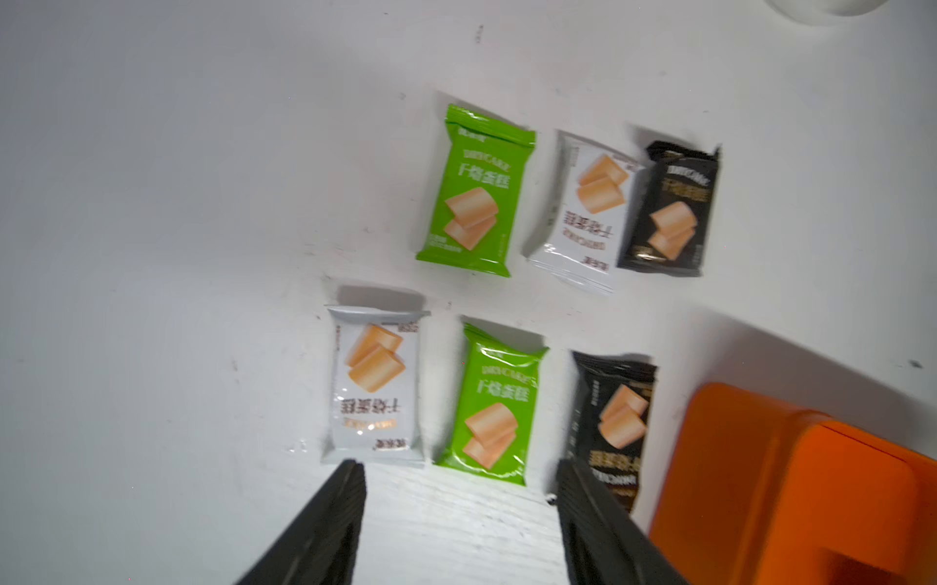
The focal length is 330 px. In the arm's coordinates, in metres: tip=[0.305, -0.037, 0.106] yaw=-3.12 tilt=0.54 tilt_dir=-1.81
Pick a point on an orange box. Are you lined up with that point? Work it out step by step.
Orange box: at (795, 498)
Where the gripper would land: (438, 387)
Gap right in the picture: about 0.233 m
Gap up in the picture: about -0.076 m
Picture right, in the arm's axes = (cos(yaw), sin(yaw)) = (cos(-3.12), sin(-3.12)) = (-1.000, -0.022)
Picture up, in the arm's axes = (-sin(yaw), cos(yaw)) = (0.022, -1.000)
Move = gap right * picture right + gap up * picture up = 0.233 * (-1.000, -0.022) + (-0.076) * (0.022, -1.000) = (-0.235, 0.071) m
New position = tip + move = (0.305, -0.037) + (-0.235, 0.071) = (0.070, 0.034) m
Length of the move = sqrt((-0.235)^2 + 0.071^2) = 0.245 m
Lined up (within 0.02 m)? 0.245 >= 0.02, so no
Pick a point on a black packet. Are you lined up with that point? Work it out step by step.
Black packet: at (681, 181)
Where the gripper would land: (438, 387)
Gap right in the picture: about 0.143 m
Gap up in the picture: about 0.112 m
Picture right, in the arm's axes = (cos(yaw), sin(yaw)) = (cos(-3.12), sin(-3.12)) = (-1.000, -0.022)
Picture up, in the arm's axes = (-sin(yaw), cos(yaw)) = (0.022, -1.000)
Move = gap right * picture right + gap up * picture up = 0.143 * (-1.000, -0.022) + 0.112 * (0.022, -1.000) = (-0.141, -0.115) m
New position = tip + move = (0.305, -0.037) + (-0.141, -0.115) = (0.164, -0.152) m
Length of the move = sqrt((-0.141)^2 + (-0.115)^2) = 0.182 m
Lined up (within 0.02 m)? 0.182 >= 0.02, so no
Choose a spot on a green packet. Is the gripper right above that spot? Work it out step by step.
Green packet: at (479, 191)
Where the gripper would land: (438, 387)
Gap right in the picture: about 0.022 m
Gap up in the picture: about 0.104 m
Picture right, in the arm's axes = (cos(yaw), sin(yaw)) = (cos(-3.12), sin(-3.12)) = (-1.000, -0.022)
Picture up, in the arm's axes = (-sin(yaw), cos(yaw)) = (0.022, -1.000)
Move = gap right * picture right + gap up * picture up = 0.022 * (-1.000, -0.022) + 0.104 * (0.022, -1.000) = (-0.020, -0.104) m
New position = tip + move = (0.305, -0.037) + (-0.020, -0.104) = (0.285, -0.141) m
Length of the move = sqrt((-0.020)^2 + (-0.104)^2) = 0.106 m
Lined up (within 0.02 m)? 0.106 >= 0.02, so no
